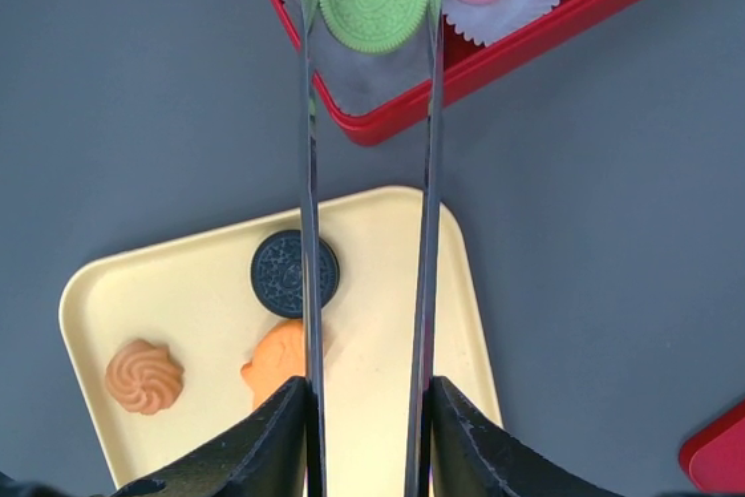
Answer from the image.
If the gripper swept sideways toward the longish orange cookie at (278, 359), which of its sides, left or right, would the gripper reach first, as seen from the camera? Right.
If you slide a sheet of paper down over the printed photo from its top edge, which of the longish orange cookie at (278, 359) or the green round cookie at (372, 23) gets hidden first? The green round cookie.
